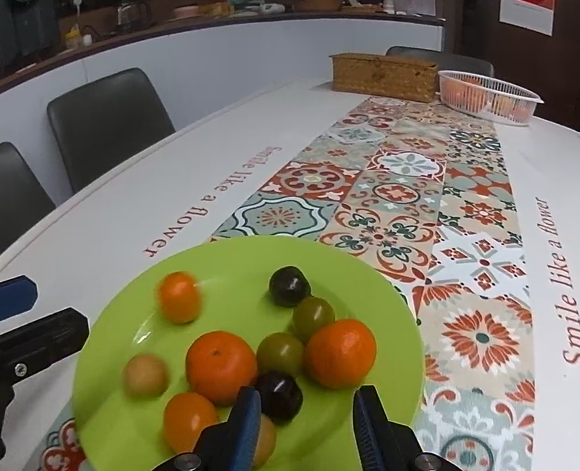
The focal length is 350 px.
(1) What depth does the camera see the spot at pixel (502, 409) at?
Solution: 16.5 centimetres.
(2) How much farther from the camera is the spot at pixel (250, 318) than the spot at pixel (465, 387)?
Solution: 5.5 centimetres.
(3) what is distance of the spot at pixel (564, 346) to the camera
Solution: 19.5 centimetres.
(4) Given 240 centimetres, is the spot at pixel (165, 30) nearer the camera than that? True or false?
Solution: True.
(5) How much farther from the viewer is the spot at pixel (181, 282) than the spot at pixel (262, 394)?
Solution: 6.8 centimetres.
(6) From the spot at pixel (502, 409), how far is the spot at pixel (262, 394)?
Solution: 14.5 centimetres.
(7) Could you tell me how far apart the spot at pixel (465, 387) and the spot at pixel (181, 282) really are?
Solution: 19.8 centimetres.
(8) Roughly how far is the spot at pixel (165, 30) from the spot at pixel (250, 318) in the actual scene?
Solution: 130.1 centimetres.
